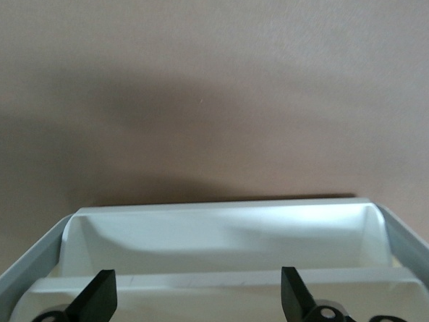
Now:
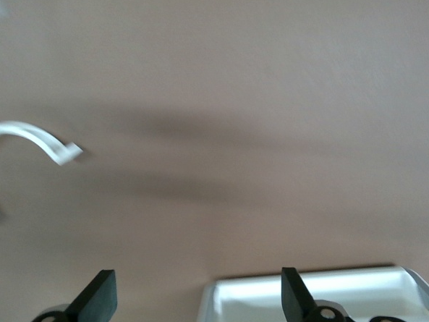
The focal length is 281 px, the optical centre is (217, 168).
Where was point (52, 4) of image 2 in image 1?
out of view
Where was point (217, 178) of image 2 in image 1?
[63, 14]
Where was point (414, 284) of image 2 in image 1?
[381, 220]
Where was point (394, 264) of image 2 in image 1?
[357, 195]
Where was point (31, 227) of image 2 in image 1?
out of view
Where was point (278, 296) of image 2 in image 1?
[171, 233]
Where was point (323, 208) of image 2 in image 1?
[251, 87]
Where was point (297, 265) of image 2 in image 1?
[206, 187]
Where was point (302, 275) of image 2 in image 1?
[210, 202]
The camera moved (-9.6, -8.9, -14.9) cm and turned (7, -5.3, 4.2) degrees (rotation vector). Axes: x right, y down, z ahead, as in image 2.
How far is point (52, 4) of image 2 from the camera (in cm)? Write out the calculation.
Same point in image 1: out of view, so can't triangulate
Depth by eye ≈ 32.5 cm
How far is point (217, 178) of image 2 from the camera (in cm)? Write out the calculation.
Same point in image 1: (63, 14)
Lens distortion: small
Without the rotation = (63, 14) rotated by (-7, 5.3, -4.2) degrees = (94, 71)
Parallax in x = 94 − 217 = -123 px
Pixels from centre = 94 − 217 = -123 px
Depth = (focal length × move right − pixels from centre × move ahead) / parallax = (281 × (-9.6) − (-123) × (-14.9)) / (-123) = (-2697.6 − 1832.7) / (-123) = -4530.3 / (-123) = 36.8 cm
